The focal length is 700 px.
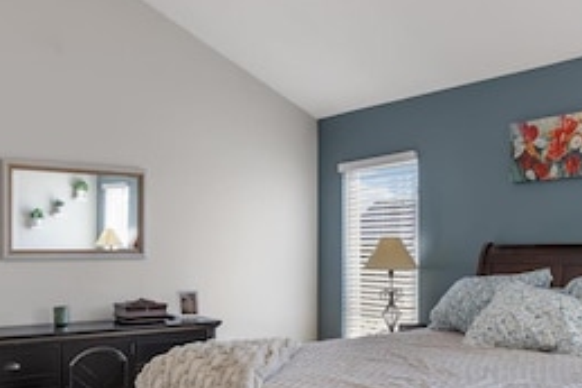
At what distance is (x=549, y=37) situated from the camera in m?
3.85

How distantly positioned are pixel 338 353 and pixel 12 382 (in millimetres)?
2049

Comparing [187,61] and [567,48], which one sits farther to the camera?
[187,61]

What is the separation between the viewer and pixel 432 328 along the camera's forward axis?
3888 mm

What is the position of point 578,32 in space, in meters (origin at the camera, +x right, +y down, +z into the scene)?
(1.55, -0.86, 3.73)

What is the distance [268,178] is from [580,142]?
2461 mm

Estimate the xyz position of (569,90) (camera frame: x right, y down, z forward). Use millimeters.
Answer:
(1611, -590, 3970)

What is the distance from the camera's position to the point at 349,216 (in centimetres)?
552

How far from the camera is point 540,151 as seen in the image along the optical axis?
4.05m

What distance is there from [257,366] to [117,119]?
288 centimetres

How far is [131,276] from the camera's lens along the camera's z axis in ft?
15.8

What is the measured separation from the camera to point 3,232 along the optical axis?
4.40m

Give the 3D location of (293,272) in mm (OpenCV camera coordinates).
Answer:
(33, 638, 5597)

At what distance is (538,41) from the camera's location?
3.92m

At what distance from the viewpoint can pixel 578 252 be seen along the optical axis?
146 inches

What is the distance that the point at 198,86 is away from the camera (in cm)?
522

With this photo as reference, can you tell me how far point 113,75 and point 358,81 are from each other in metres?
1.66

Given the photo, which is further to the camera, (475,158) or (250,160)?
(250,160)

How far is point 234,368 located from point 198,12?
10.3ft

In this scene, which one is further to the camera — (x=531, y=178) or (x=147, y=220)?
(x=147, y=220)

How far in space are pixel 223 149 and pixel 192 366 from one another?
288 cm
